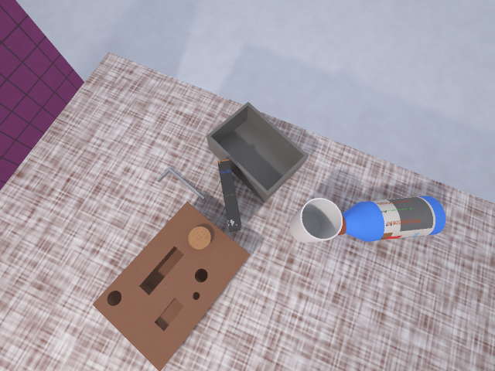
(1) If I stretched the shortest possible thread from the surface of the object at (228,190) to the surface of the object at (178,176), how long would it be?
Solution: 2.7 cm.
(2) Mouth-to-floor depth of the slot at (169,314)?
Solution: 0.7 cm.
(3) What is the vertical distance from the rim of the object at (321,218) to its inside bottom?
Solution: 7.1 cm.
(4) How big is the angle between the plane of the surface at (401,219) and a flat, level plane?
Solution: 9°.
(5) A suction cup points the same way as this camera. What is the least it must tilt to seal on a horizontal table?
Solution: 18°.
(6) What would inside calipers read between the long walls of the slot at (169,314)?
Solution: 1.6 cm.
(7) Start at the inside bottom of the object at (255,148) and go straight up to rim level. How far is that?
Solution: 4.1 cm.
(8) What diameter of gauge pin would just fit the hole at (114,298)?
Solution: 1.8 cm.
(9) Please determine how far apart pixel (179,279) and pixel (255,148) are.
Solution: 22.8 cm.
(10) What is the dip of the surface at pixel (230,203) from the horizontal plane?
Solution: 0°.
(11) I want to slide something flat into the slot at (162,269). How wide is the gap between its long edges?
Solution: 1.8 cm.
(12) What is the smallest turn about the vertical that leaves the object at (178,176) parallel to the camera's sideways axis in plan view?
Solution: 40°.
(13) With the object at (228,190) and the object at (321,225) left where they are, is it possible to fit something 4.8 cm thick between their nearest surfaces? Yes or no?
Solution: Yes.
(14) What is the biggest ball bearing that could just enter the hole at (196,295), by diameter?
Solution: 0.9 cm.
